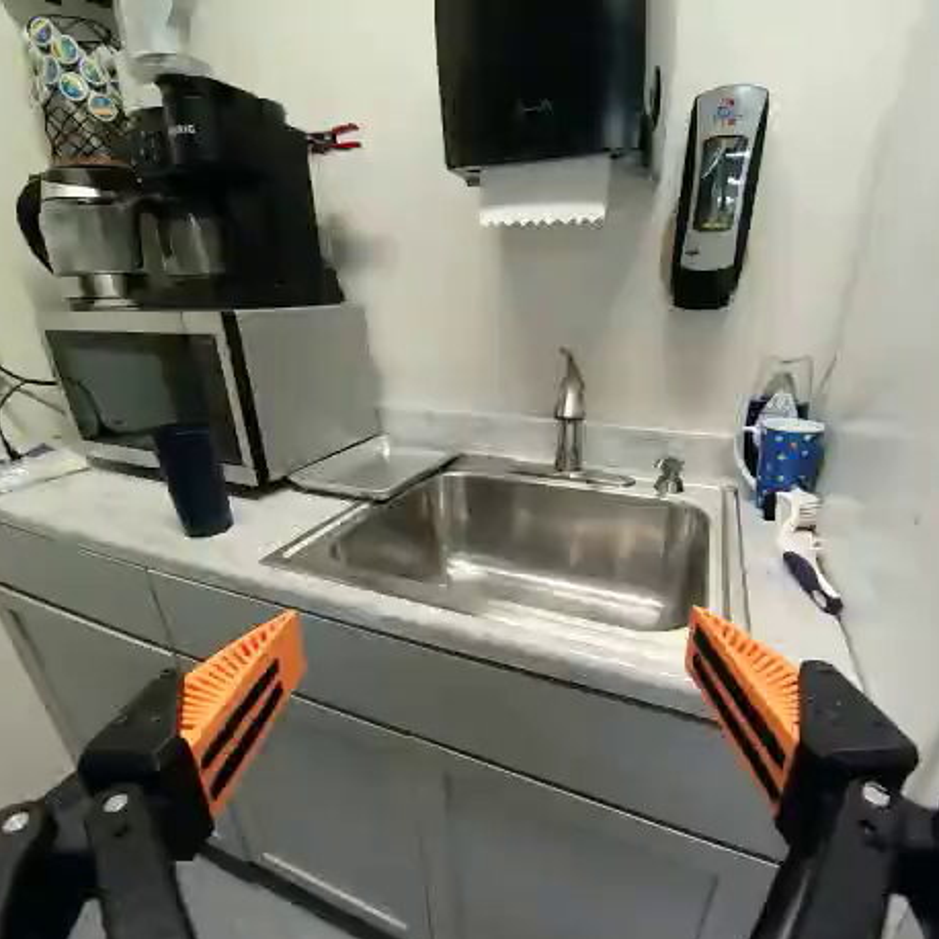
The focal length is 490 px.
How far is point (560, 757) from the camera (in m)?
0.55
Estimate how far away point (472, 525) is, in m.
0.97
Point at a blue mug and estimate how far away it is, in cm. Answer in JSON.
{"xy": [788, 439], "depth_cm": 72.3}
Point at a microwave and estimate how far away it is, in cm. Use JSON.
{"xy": [281, 384], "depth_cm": 86.7}
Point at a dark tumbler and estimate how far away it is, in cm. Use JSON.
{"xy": [187, 452], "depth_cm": 67.6}
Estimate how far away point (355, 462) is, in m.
1.00
